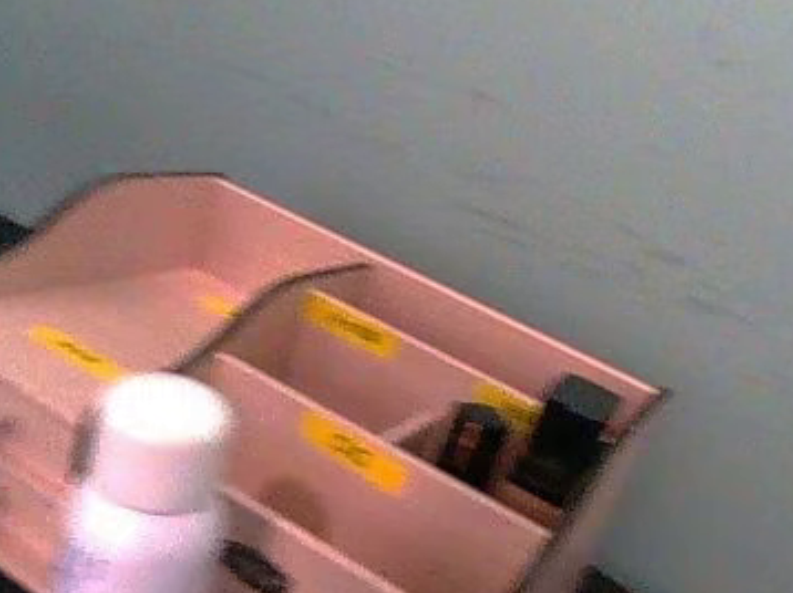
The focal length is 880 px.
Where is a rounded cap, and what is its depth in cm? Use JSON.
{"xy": [165, 425], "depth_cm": 22.8}
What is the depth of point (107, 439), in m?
0.228
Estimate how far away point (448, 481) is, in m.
0.332
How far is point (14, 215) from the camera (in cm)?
69.2
